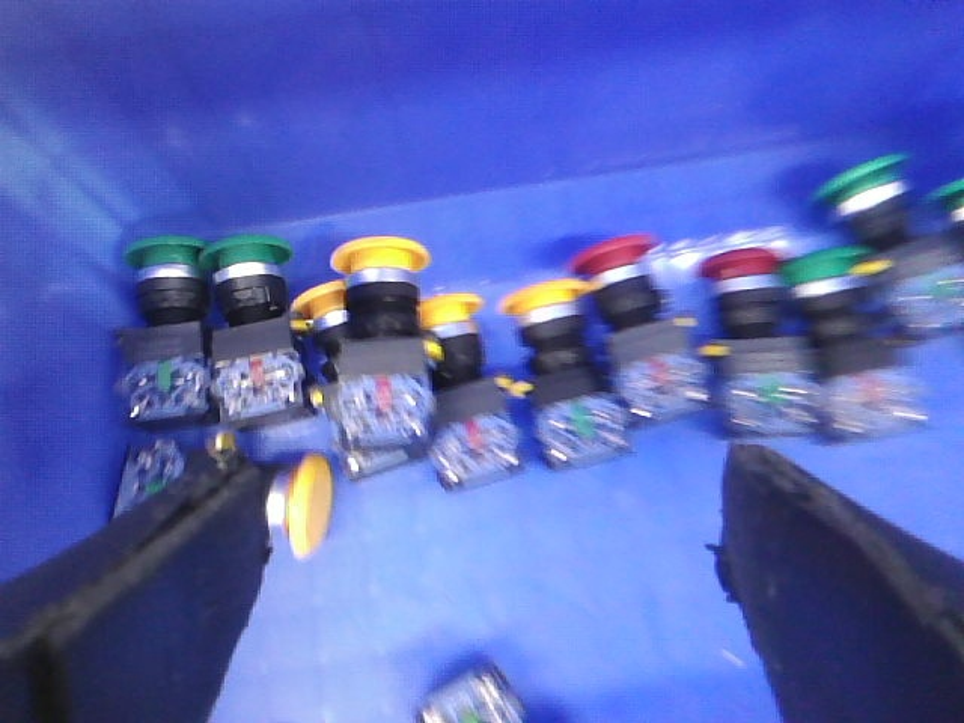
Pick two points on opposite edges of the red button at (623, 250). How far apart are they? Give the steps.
True size ~ 3.6 cm
Edge pixels: (571, 267), (654, 240)
Apparent size = sqrt((654 - 571)**2 + (267 - 240)**2) = 87 px
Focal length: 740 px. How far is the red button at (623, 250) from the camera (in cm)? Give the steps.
Distance = focal length * true size / apparent size = 740 * 3.6 / 87 = 30.6 cm
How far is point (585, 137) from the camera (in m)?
0.318
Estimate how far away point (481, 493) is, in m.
0.310
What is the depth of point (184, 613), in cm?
9.2
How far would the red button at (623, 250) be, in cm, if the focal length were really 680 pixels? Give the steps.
Distance = focal length * true size / apparent size = 680 * 3.6 / 87 = 28.1 cm
